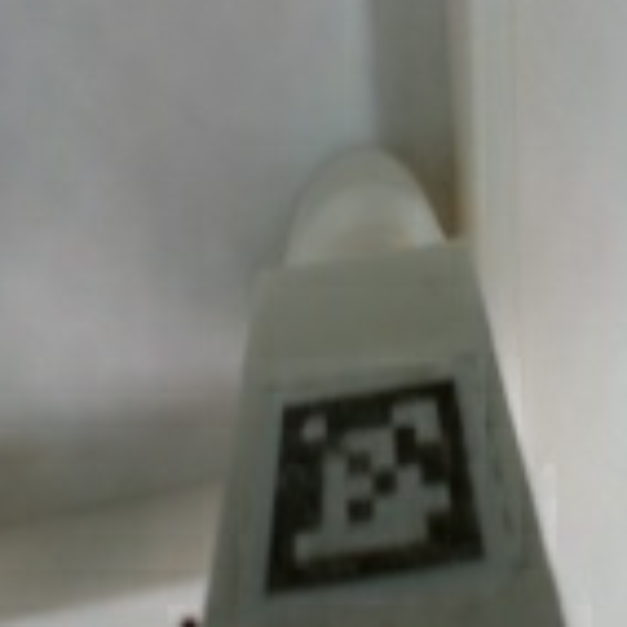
Between the spot at pixel (523, 284) and the spot at pixel (200, 196), the one more in the foreground is the spot at pixel (523, 284).
In this image, the depth of the spot at pixel (68, 434) is roughly 0.141m.
Looking through the camera, the spot at pixel (404, 161) is about 0.131m away.
The Euclidean distance from the spot at pixel (346, 19) to the spot at pixel (523, 284) measures 0.044m.
Looking through the camera, the spot at pixel (417, 112) is about 0.130m away.
